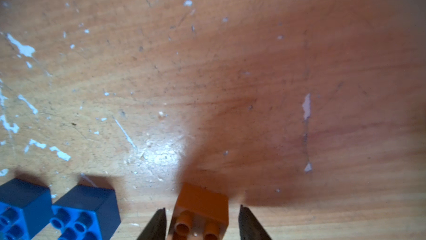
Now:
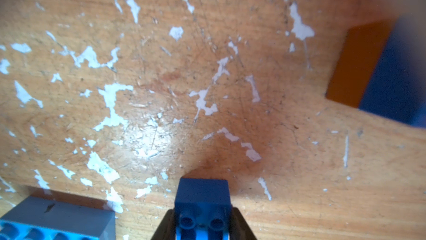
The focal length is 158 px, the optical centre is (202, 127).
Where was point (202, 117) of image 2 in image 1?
[14, 135]
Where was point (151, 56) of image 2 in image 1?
out of view
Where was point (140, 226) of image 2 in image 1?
hidden
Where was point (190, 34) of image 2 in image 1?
out of view
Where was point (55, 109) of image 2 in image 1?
out of view
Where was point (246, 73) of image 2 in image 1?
[16, 94]
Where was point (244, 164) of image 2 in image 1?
[63, 165]
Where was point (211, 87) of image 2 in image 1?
[4, 111]
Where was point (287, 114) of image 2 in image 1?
[61, 116]
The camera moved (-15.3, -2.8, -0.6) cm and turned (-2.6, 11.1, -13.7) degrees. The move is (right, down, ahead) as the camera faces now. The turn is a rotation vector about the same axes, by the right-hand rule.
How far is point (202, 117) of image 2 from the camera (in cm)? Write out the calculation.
Same point in image 1: (14, 135)
Lens distortion: small
Without the rotation = (14, 135) rotated by (2.6, -11.1, 13.7) degrees = (-79, 65)
Shift in x = -79 - 202 = -281 px
Pixels from centre = -79 - 202 = -281 px
Depth = (focal length * move right - pixels from centre * move ahead) / shift = (158 * (-15.3) - (-281) * (-0.6)) / (-281) = (-2417.4 - 168.6) / (-281) = -2586 / (-281) = 9.2 cm
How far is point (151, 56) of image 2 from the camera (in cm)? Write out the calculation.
Same point in image 1: out of view, so can't triangulate
Depth by eye ≈ 8.1 cm
